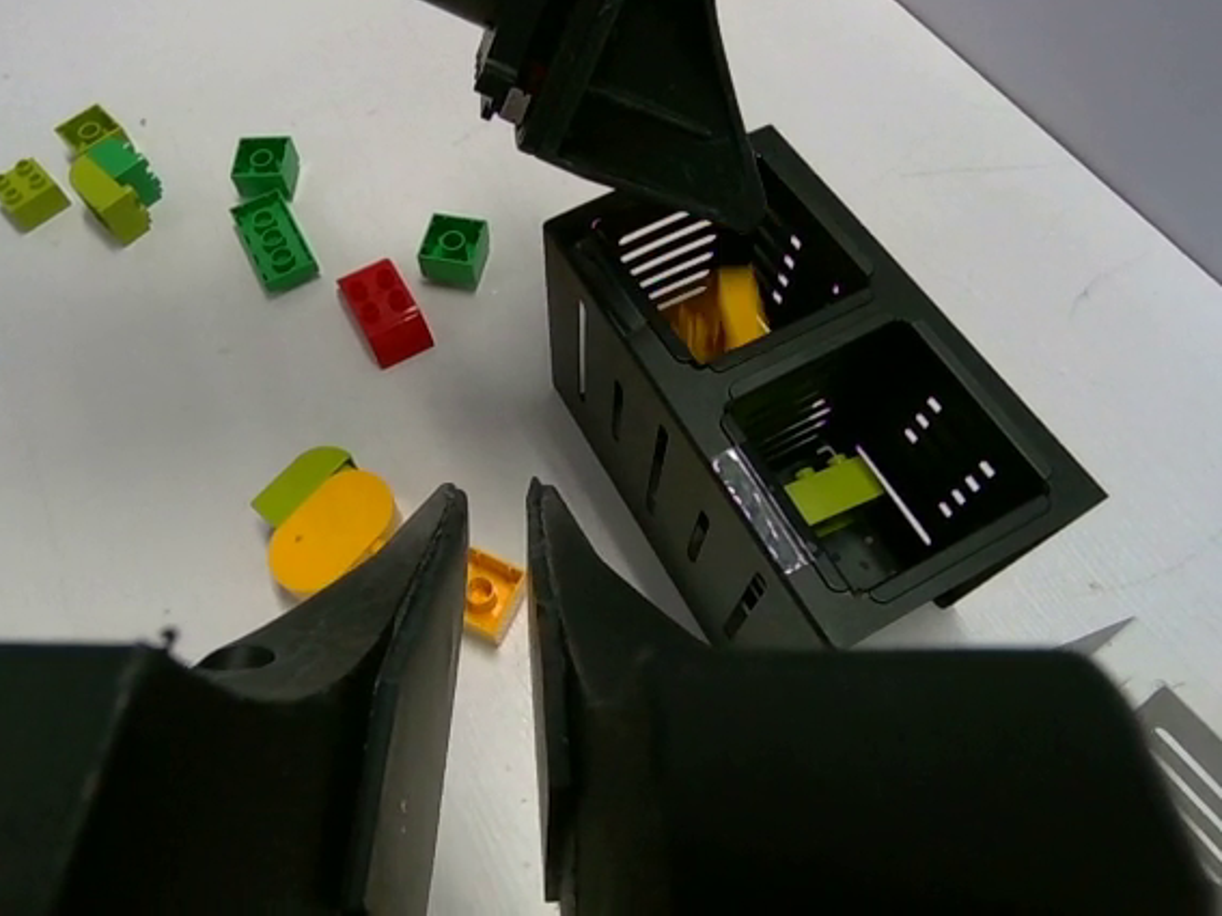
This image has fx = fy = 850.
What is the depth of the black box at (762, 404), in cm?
36.0
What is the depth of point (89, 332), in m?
0.474
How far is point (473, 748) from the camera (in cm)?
36.1
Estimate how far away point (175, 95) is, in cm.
56.3
